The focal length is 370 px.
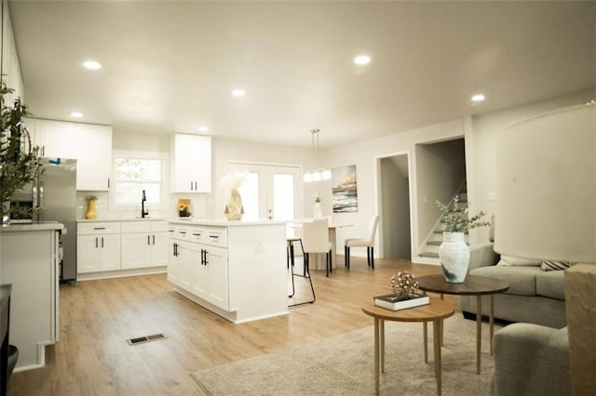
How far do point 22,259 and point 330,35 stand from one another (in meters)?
2.91

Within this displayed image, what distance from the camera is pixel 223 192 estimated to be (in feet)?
25.1

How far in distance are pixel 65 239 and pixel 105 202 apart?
1.11 m

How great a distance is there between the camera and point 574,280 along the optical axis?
2.65 feet

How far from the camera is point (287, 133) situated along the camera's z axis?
718 cm

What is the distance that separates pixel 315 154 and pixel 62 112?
5.33 metres

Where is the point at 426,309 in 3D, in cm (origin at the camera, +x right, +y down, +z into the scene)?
(69, 60, 197)

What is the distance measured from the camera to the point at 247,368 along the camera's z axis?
7.87ft

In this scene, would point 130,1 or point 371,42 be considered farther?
point 371,42

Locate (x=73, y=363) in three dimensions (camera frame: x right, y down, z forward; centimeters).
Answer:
(-158, 116, 259)

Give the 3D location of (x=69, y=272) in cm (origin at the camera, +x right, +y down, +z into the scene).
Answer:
(-346, 113, 557)

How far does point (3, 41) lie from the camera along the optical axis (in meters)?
2.62

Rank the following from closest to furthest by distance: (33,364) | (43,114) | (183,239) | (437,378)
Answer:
(437,378), (33,364), (183,239), (43,114)

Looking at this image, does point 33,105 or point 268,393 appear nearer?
point 268,393

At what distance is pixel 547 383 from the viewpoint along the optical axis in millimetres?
1240

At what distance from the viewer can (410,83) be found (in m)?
4.44

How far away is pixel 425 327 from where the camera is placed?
7.82ft

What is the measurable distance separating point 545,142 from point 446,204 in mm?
7610

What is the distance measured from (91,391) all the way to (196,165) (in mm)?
5295

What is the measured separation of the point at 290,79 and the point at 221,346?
9.57 feet

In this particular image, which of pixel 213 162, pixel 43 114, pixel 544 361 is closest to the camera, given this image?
pixel 544 361

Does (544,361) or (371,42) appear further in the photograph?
(371,42)

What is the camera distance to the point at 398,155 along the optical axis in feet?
25.8
